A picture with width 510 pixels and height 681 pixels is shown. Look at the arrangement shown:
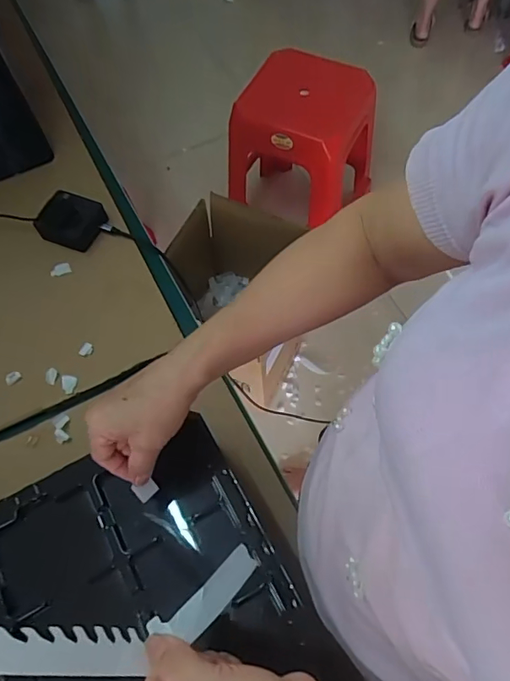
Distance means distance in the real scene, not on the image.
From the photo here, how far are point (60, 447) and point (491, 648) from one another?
0.53 m

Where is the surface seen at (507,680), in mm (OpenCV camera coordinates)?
(102, 138, 185)

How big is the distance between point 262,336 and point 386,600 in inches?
8.04

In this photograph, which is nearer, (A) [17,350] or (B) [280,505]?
(B) [280,505]

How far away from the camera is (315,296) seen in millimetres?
398

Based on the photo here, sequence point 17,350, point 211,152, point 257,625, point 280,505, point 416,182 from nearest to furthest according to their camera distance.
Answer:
point 416,182 < point 257,625 < point 280,505 < point 17,350 < point 211,152

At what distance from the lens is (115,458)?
0.41m

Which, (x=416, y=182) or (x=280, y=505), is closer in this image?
(x=416, y=182)

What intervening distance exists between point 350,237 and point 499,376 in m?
0.22

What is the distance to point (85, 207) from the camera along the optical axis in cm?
75.3

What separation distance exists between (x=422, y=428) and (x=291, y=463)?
43.43 inches

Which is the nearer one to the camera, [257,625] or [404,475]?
[404,475]

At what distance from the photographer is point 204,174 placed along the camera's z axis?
2.06 metres

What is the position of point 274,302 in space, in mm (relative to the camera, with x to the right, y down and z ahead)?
(16, -30, 381)

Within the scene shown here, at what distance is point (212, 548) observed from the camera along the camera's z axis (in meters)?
0.44

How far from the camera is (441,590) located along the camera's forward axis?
22.2cm

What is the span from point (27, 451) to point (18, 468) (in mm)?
22

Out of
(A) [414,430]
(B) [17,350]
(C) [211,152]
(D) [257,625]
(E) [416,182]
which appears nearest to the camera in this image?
(A) [414,430]

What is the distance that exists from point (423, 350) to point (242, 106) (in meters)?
1.30

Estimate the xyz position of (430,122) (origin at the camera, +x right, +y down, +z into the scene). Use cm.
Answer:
(74.0, -91.6, 206.8)

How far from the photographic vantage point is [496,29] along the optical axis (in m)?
2.08

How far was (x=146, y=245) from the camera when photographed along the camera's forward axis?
74.7 cm

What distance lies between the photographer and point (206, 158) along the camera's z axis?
6.633 feet
